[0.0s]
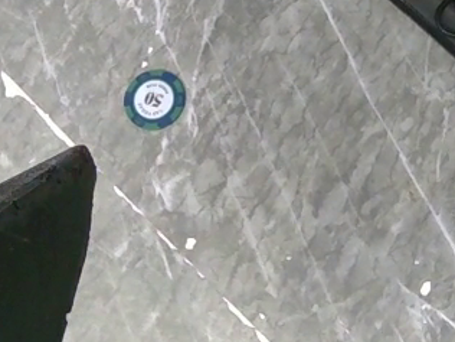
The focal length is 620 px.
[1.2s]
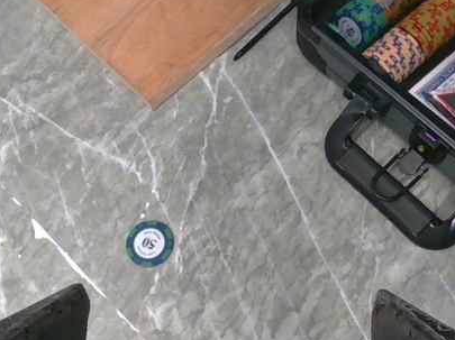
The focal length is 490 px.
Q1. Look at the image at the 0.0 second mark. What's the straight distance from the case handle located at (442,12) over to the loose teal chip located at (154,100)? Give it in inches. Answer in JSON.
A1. {"value_in": 7.6}

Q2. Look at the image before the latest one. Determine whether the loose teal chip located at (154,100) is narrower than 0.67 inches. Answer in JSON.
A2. {"value": false}

